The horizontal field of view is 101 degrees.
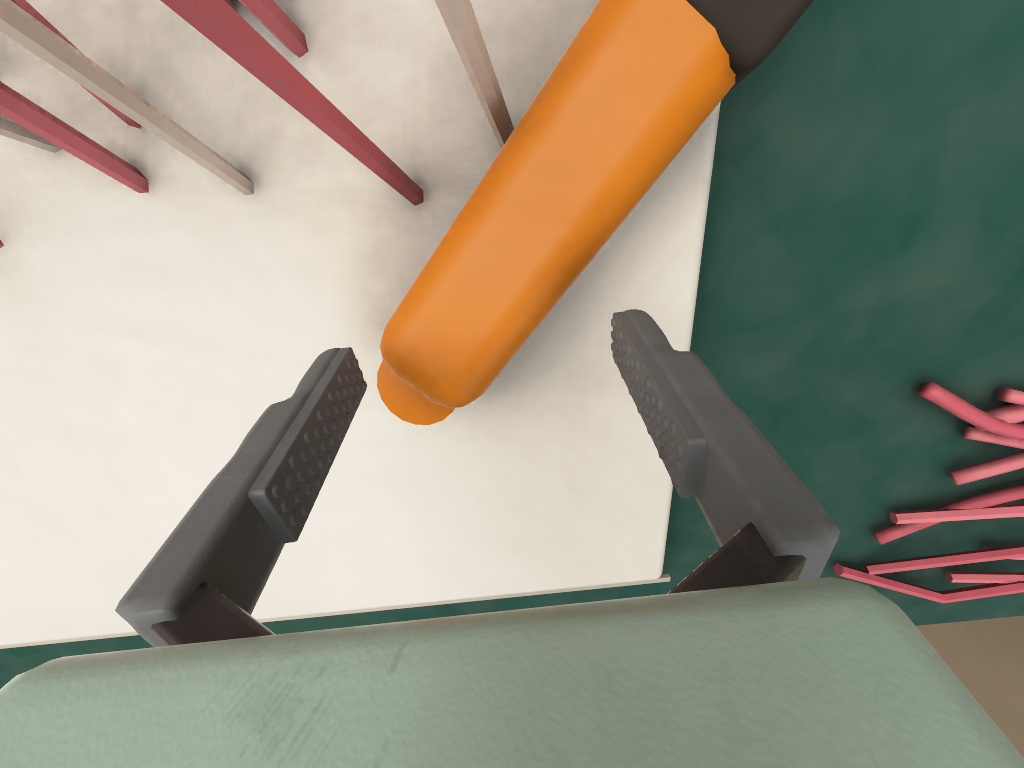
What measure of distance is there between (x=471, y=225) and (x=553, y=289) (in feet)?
0.11

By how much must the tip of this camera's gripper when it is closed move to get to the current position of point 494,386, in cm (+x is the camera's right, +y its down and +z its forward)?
(-0.1, 1.2, 9.4)

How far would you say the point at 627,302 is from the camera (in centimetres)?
20.4

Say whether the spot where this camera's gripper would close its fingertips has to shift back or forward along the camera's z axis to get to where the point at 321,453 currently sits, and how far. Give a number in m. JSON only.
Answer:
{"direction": "back", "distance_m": 0.030}

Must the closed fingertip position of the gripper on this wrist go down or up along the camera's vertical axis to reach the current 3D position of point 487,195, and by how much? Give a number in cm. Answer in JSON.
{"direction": "up", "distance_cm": 4.7}

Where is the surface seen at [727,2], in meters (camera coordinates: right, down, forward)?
(0.053, -0.095, 0.104)

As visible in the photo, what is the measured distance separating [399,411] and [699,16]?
160mm

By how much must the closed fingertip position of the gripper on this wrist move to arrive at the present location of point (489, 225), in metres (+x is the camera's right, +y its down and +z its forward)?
(0.002, -0.038, -0.004)

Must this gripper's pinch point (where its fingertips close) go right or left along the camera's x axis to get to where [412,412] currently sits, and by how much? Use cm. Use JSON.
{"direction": "left", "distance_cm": 3.4}

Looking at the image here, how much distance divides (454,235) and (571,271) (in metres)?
0.04

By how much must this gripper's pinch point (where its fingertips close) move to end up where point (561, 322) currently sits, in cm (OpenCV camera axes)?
(3.3, -2.0, 7.5)

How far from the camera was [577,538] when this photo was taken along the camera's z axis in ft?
0.99

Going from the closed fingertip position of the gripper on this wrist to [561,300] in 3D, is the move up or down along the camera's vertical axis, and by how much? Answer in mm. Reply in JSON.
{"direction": "up", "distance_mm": 30}

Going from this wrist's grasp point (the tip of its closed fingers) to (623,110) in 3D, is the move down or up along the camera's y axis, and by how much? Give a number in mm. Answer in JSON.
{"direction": "up", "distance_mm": 65}

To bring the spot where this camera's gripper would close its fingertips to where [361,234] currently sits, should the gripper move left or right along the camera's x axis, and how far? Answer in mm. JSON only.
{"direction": "left", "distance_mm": 57}

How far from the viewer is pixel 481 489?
10.67 inches

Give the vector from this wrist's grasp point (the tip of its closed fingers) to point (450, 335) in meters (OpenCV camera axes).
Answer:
(-0.012, -0.006, 0.008)

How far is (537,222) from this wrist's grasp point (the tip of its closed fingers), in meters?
0.04

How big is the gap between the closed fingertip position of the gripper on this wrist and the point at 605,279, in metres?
0.09

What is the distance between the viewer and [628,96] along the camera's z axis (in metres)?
0.12
